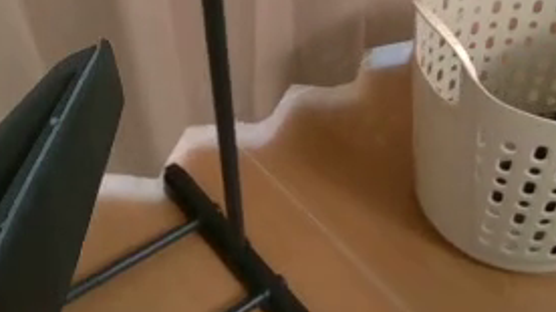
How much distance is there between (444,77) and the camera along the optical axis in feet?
2.533

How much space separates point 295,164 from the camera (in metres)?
1.144

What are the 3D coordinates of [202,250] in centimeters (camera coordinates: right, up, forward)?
(-11.1, -14.0, 101.9)

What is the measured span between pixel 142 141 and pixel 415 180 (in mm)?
425

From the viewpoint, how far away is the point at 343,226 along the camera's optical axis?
1.044m

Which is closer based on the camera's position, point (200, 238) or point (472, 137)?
point (472, 137)

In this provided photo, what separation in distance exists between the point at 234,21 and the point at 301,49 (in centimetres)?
19.1

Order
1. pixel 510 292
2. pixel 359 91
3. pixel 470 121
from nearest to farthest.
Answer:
pixel 470 121 → pixel 510 292 → pixel 359 91

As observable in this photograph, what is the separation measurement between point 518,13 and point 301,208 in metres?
0.469

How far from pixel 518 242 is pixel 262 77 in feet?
1.570

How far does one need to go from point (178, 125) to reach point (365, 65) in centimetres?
42.9

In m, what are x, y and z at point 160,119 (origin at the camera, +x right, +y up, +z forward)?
(-0.179, 0.058, 1.029)

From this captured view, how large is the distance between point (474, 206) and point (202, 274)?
401 millimetres

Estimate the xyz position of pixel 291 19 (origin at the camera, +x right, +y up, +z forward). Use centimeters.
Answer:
(2.3, 23.1, 109.6)

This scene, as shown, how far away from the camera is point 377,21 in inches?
48.13

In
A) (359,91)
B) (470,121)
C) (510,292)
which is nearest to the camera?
(470,121)

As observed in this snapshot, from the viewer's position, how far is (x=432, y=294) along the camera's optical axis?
37.31 inches

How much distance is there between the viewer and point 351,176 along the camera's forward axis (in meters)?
1.119

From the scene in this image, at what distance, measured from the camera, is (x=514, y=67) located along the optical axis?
108.9cm

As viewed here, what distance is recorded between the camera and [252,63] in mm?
1059

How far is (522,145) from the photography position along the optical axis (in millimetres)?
740

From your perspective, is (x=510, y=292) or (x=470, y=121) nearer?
(x=470, y=121)
